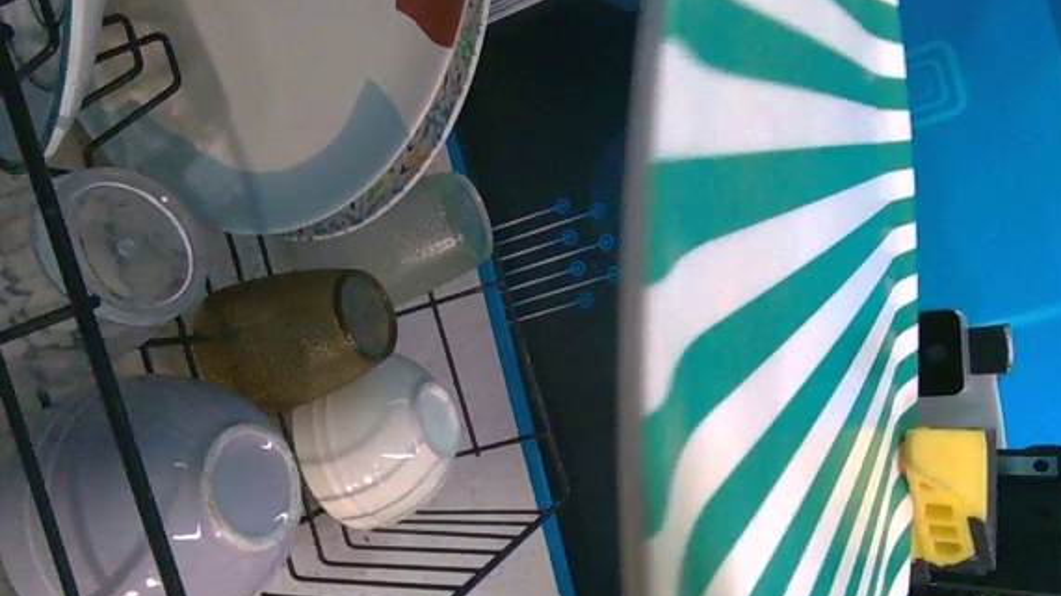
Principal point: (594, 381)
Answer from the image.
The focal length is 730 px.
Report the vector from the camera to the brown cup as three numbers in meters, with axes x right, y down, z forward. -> (-0.144, -0.021, 0.351)
